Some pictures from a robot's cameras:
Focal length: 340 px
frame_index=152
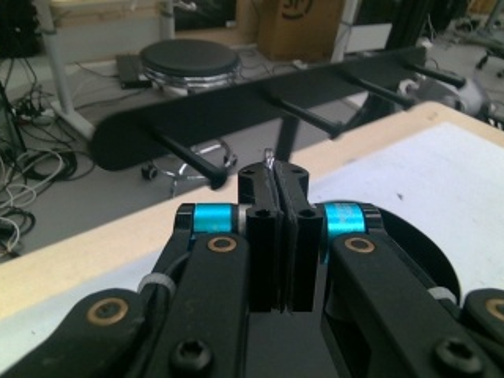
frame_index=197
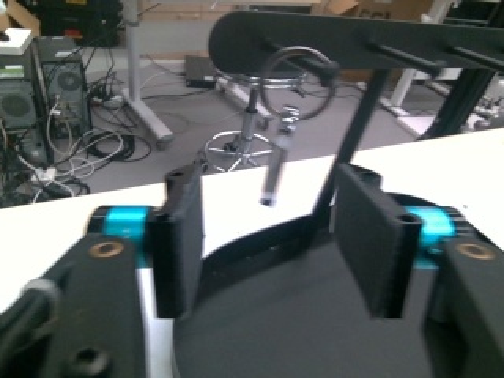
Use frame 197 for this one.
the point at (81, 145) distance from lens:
54.9 inches
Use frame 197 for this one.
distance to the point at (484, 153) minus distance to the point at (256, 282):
10.1 inches
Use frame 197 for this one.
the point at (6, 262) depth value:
9.9 inches
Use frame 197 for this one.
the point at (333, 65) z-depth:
4.6 inches
